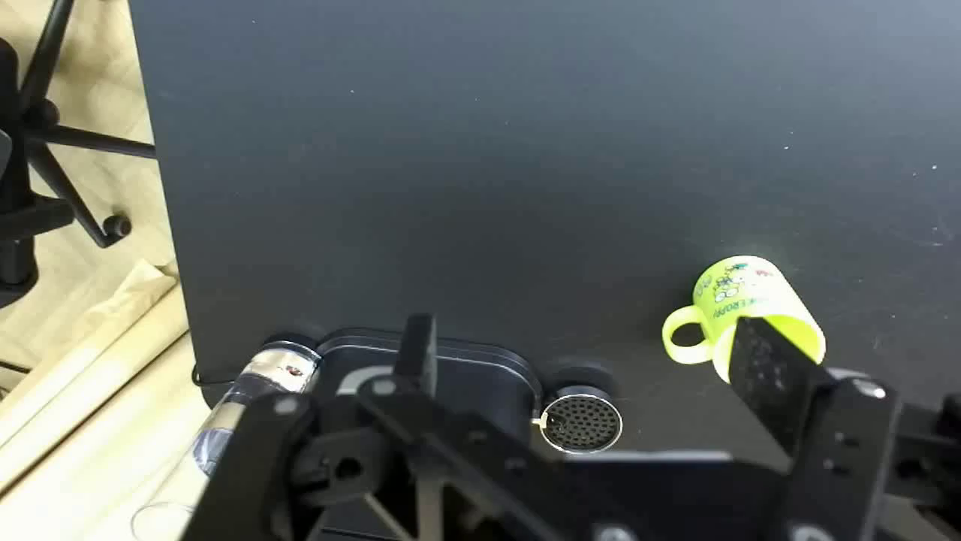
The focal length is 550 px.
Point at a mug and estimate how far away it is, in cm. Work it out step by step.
Pixel: (742, 290)
Opposite edges: (662, 334), (803, 304)
Size in the image = sqrt((803 - 662)^2 + (334 - 304)^2) = 144 px
Physical size ≈ 12.5 cm
Depth = focal length * physical size / size in the image = 550 * 12.5 / 144 = 47.7 cm
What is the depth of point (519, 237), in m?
0.542
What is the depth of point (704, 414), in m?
0.629
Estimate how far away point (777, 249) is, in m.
0.513
